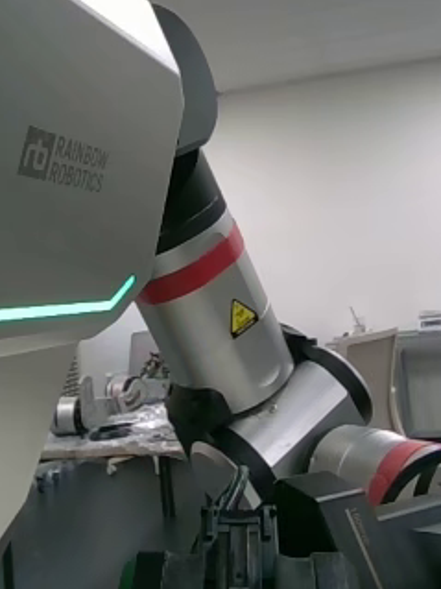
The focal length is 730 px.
How far off is the surface at (37, 80) from whoever took this picture? Give it in cm. Answer in a sentence.
The camera is 23 cm from the surface at (37, 80).
Measure the straight-line distance from the surface at (262, 233) to the surface at (37, 80). Give it in cm. Tell me briefly.
~527 cm
So how far is the surface at (406, 122) from the surface at (266, 196)? Give it in cm. Tell me briefly.
Around 117 cm.
How far away from the viewer does the surface at (406, 122) sit? Give it in cm. Tell me briefly.
Somewhere near 511 cm.
In terms of distance to the camera, which is greater: the surface at (266, 196) or the surface at (139, 52)? Answer in a sentence.
The surface at (266, 196) is farther.
Depth of the surface at (417, 207) from the viewer? Give it in cm. Answer in a sentence.
I'd say 504 cm.
